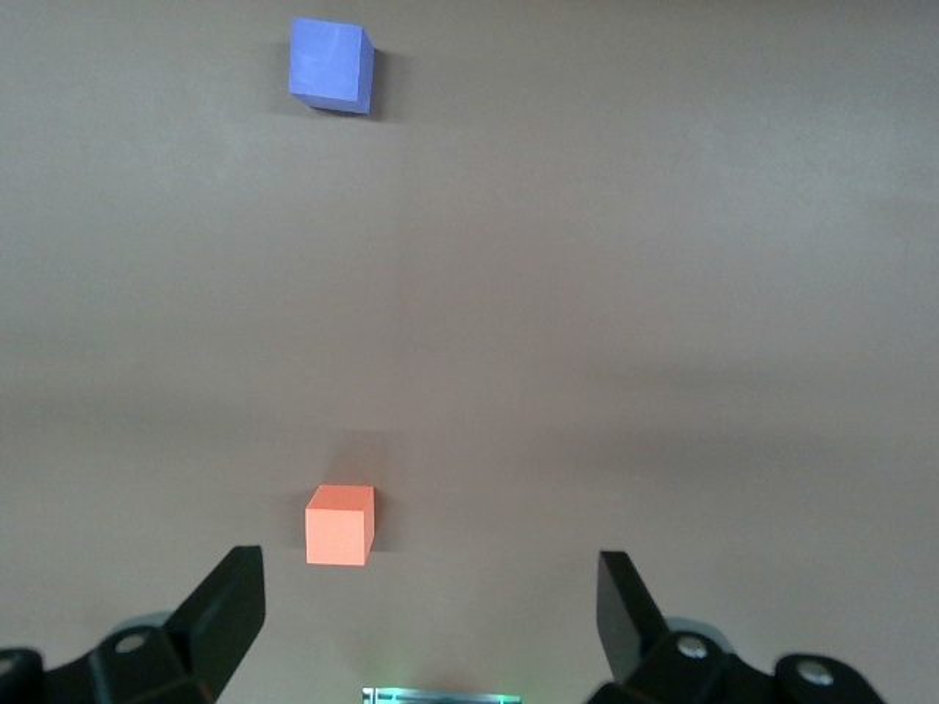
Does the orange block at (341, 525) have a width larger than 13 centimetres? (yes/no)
no

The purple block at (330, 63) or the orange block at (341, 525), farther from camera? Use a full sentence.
Of the purple block at (330, 63) and the orange block at (341, 525), the more remote from the camera is the orange block.

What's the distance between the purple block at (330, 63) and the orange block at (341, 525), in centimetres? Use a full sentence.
The distance of the purple block at (330, 63) from the orange block at (341, 525) is about 43.6 centimetres.

